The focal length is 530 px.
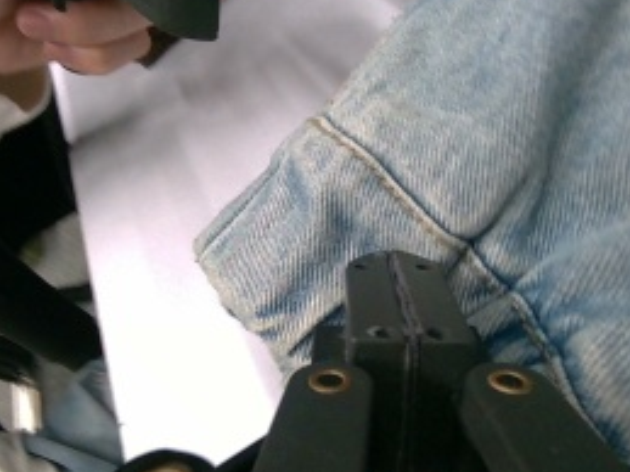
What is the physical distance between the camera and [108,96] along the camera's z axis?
0.347 meters

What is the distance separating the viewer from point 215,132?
0.851 ft

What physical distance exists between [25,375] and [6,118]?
4.477ft

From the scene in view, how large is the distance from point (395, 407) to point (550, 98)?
9.1 centimetres

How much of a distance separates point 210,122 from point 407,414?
214 mm

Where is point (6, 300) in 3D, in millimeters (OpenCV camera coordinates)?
(-274, 58, 474)

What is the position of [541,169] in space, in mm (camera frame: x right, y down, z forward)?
(55, -16, 126)

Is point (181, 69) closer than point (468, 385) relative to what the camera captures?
No

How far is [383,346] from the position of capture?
0.261ft

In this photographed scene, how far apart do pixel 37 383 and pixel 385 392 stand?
1.586 metres

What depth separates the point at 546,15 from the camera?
5.62 inches

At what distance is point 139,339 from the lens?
216mm

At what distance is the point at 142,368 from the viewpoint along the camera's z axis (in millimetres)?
207

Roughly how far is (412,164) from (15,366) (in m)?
1.514

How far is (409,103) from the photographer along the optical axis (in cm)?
15.0

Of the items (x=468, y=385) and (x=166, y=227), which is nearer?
(x=468, y=385)

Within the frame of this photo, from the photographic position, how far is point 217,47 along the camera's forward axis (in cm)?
29.8

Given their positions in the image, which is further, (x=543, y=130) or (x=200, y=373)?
(x=200, y=373)

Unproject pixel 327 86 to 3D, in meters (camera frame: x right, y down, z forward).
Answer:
(0.005, -0.064, 0.229)

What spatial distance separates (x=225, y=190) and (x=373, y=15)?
0.101m

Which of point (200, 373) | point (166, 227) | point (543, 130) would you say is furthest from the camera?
point (166, 227)

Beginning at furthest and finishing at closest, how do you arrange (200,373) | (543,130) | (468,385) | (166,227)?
(166,227), (200,373), (543,130), (468,385)

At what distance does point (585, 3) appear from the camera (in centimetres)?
14.0
